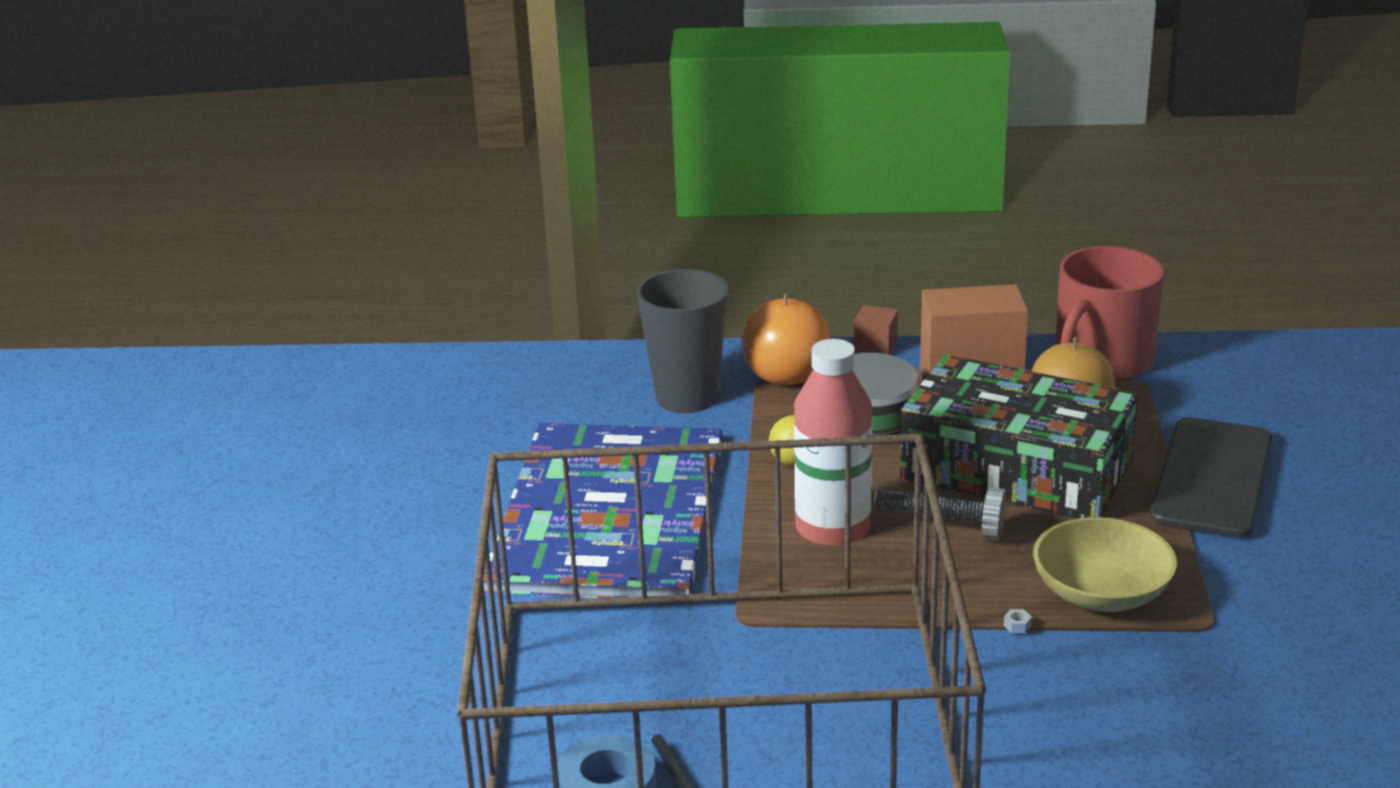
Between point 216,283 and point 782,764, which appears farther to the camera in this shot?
point 216,283

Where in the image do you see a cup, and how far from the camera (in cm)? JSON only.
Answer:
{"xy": [684, 336], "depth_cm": 155.7}

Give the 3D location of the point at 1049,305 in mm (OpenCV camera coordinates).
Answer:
(606, -153, 3337)

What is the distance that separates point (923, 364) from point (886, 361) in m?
0.05

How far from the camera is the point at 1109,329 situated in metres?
1.60

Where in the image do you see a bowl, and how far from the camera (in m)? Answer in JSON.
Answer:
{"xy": [1104, 563], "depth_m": 1.384}

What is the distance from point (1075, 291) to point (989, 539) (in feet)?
0.94

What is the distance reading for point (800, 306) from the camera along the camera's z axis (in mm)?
1610

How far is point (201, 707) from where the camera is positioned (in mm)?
1290

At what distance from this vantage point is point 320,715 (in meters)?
1.28

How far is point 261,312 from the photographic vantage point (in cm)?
341.9

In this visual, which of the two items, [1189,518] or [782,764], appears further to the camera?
[1189,518]

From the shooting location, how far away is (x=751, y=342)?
1.60m

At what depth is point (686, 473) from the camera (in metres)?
1.50

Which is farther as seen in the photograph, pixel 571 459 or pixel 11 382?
pixel 11 382

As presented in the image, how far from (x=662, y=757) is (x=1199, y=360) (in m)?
0.68

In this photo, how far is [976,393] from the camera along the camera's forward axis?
1.48 meters

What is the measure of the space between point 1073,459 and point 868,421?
6.27 inches

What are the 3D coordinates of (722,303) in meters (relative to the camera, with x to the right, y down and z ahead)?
(0.018, -0.073, 1.561)
